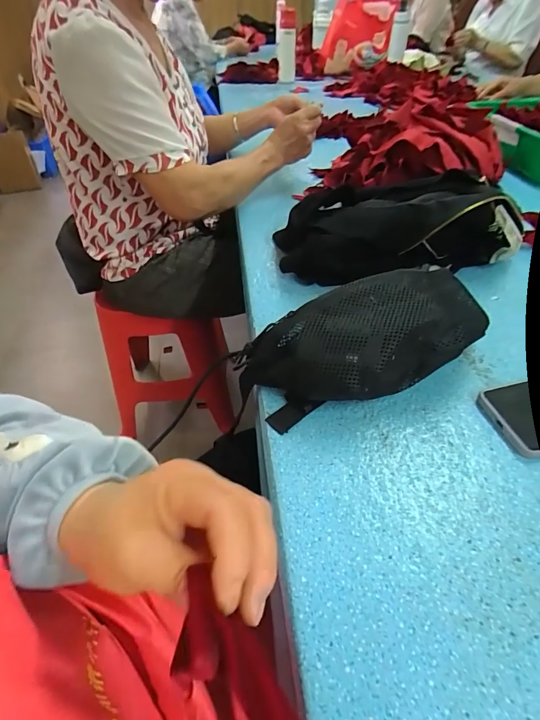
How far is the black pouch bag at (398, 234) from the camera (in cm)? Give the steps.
Opposite edges: (275, 245), (519, 211)
True size ≈ 36.0 cm
Size in the image = √((519 − 275)² + (245 − 211)²) = 246 px
Focal length ≈ 380 px
Depth = focal length × true size ÷ size in the image = 380 × 36.0 ÷ 246 = 55.6 cm
